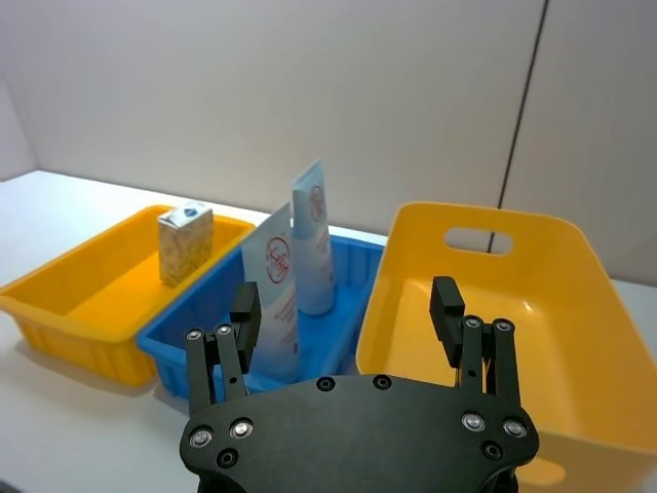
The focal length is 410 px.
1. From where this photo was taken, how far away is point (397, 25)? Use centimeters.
51.5
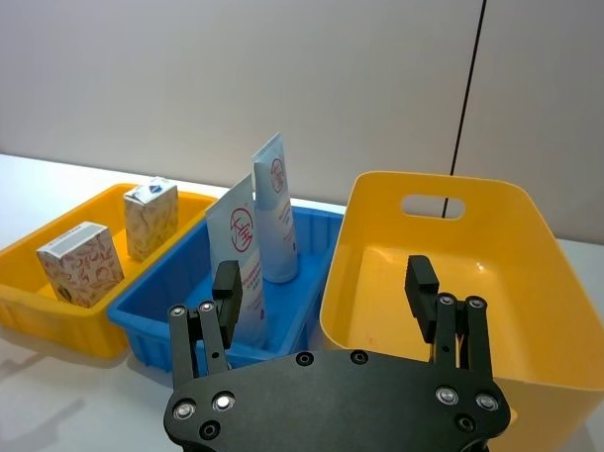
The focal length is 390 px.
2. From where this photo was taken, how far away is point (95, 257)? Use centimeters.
39.0
